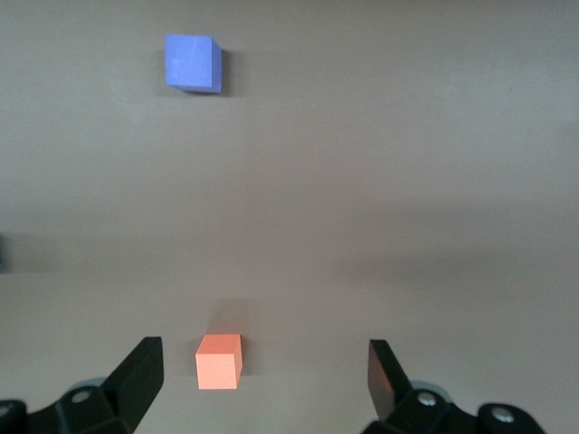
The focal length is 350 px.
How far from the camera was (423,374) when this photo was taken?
2.004 feet

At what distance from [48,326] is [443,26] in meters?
0.784

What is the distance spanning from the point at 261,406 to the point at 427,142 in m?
0.531

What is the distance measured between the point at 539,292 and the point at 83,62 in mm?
795

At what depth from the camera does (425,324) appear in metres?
0.589

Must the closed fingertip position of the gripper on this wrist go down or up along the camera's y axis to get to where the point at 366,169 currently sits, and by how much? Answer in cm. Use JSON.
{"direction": "up", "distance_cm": 13.4}

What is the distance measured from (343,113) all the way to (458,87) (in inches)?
6.71

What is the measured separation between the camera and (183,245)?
1.837 feet

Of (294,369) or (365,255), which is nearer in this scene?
(365,255)

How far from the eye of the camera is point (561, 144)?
522mm

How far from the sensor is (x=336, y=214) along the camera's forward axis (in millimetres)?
548

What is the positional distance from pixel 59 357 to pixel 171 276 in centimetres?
25.9

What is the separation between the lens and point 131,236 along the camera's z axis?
0.557 metres

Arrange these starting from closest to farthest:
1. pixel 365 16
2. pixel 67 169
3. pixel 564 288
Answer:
pixel 365 16, pixel 67 169, pixel 564 288

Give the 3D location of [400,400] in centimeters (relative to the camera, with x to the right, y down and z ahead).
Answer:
(3.5, 5.9, 11.2)

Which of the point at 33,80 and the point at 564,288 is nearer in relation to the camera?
the point at 33,80

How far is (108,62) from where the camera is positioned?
50.0 centimetres

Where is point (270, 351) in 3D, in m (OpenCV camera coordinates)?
(-0.037, 0.229, 0.602)

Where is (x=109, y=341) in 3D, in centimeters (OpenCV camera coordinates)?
(-31.5, 21.2, 59.9)

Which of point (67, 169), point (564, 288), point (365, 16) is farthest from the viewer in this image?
point (564, 288)

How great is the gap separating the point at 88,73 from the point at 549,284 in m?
0.791

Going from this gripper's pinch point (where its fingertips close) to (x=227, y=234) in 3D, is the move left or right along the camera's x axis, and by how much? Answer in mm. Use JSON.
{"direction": "left", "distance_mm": 91}

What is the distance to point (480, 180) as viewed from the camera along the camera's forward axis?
0.535 metres

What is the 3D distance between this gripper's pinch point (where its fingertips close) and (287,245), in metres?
0.396

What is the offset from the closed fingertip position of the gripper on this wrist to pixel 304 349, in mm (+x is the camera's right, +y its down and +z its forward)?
(33, 166, 437)

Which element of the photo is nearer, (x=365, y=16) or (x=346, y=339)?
(x=365, y=16)

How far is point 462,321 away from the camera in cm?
58.7
